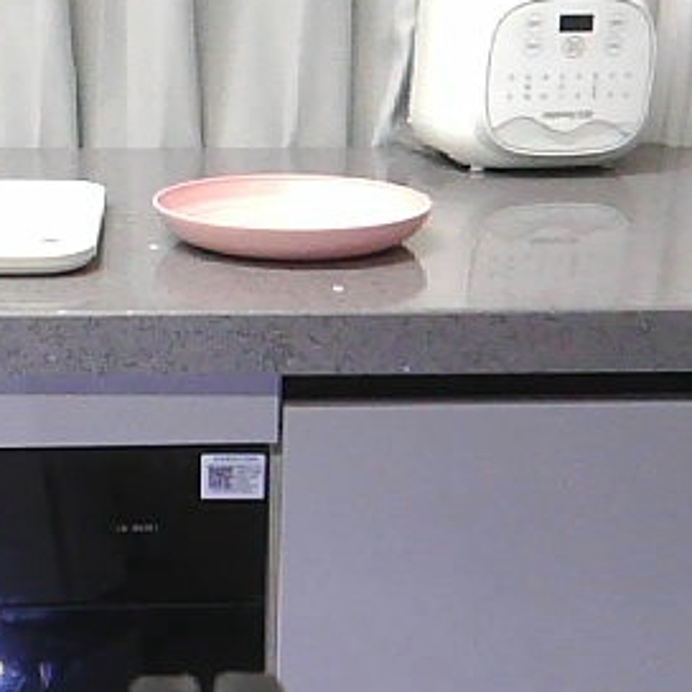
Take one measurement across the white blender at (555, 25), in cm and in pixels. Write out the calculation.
True span ≈ 21.4 cm
Edges: (415, 25), (655, 25)
Span in the image = 655 - 415 = 240 px
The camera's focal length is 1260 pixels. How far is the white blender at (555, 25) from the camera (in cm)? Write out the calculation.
Distance = focal length × true span / span in the image = 1260 × 21.4 / 240 = 112.3 cm
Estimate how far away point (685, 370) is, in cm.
74.5
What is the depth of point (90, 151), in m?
1.29
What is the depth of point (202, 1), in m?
1.27
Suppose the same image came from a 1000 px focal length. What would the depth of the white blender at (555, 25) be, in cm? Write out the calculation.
Distance = focal length × true span / span in the image = 1000 × 21.4 / 240 = 89.2 cm
